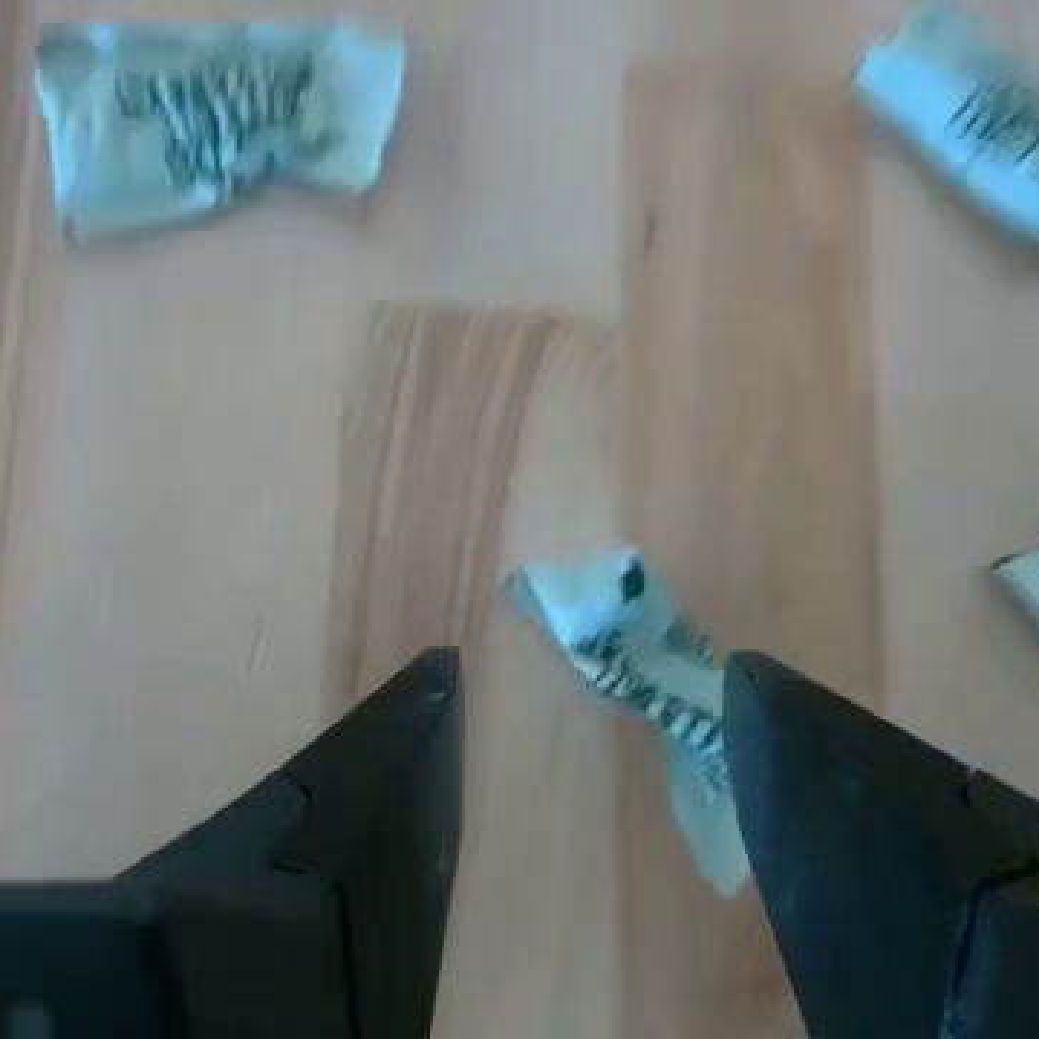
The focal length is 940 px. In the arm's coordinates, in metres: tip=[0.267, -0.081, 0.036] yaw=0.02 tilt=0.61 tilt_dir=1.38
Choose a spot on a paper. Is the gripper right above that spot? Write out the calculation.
Paper: at (194, 111)
Where the gripper would land: (552, 706)
Offset right in the picture ≈ -0.057 m
Offset up in the picture ≈ 0.090 m
Picture right, in the arm's axes = (cos(yaw), sin(yaw)) = (cos(0.02), sin(0.02)) = (1.000, 0.020)
Picture up, in the arm's axes = (-sin(yaw), cos(yaw)) = (-0.020, 1.000)
Move = offset right × picture right + offset up × picture up = -0.057 × (1.000, 0.020) + 0.090 × (-0.020, 1.000) = (-0.059, 0.089) m
Goal = tip + move = (0.267, -0.081) + (-0.059, 0.089) = (0.208, 0.008) m
Distance to move = √((-0.059)² + 0.089²) = 0.107 m
Lined up (within 0.02 m)? 0.107 ≥ 0.02, so no
